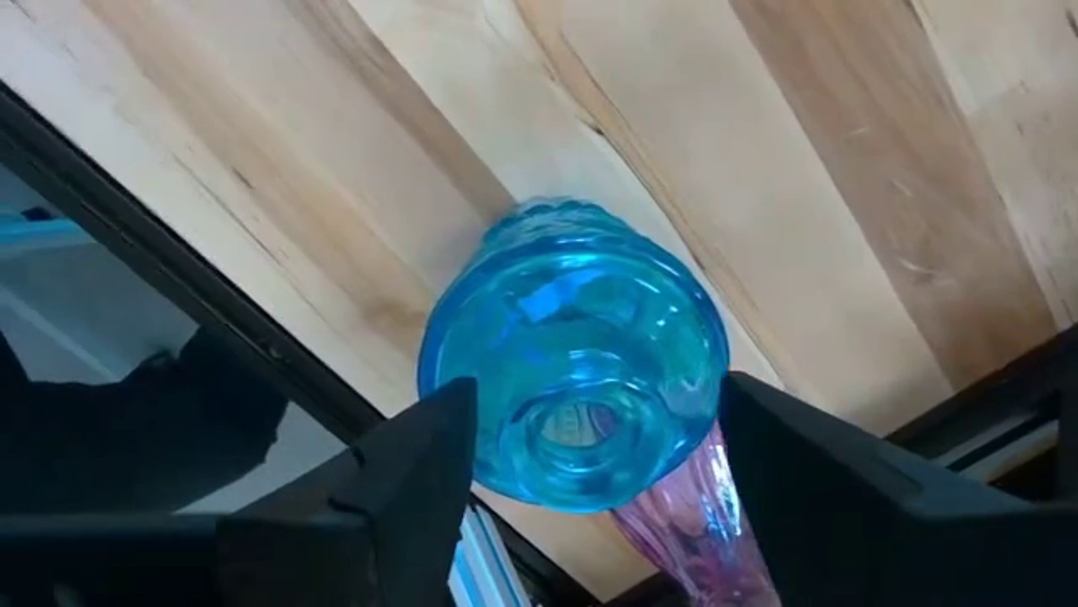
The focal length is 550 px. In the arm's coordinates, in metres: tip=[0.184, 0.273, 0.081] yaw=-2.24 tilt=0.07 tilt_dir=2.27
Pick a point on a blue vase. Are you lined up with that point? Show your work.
Blue vase: at (575, 317)
Going straight down, the gripper lands at: (603, 397)
Gap right in the picture ≈ -0.006 m
Gap up in the picture ≈ 0.014 m
Picture right, in the arm's axes = (cos(yaw), sin(yaw)) = (cos(-2.24), sin(-2.24)) = (-0.620, -0.784)
Picture up, in the arm's axes = (-sin(yaw), cos(yaw)) = (0.784, -0.620)
Move = gap right · picture right + gap up · picture up = -0.006 · (-0.620, -0.784) + 0.014 · (0.784, -0.620) = (0.015, -0.004) m
Goal = tip + move = (0.184, 0.273) + (0.015, -0.004) = (0.199, 0.269) m
Length of the move = √(0.015² + (-0.004)²) = 0.016 m
Lined up (within 0.02 m)? 0.016 < 0.02, so yes
